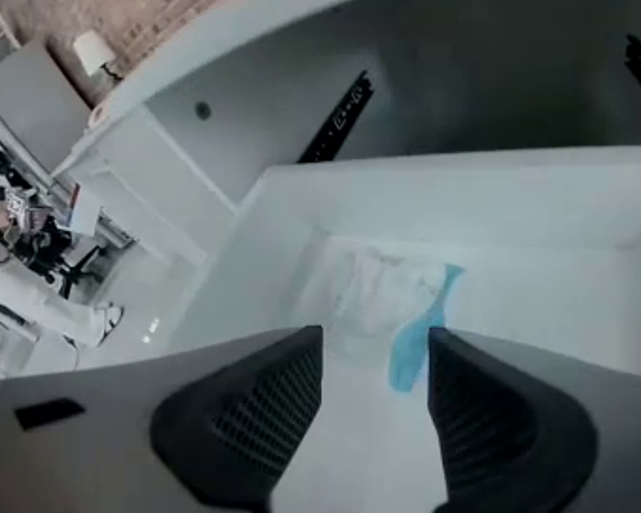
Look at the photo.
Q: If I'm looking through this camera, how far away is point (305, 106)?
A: 281 mm.
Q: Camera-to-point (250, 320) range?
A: 226 mm.
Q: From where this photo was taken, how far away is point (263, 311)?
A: 234 mm.
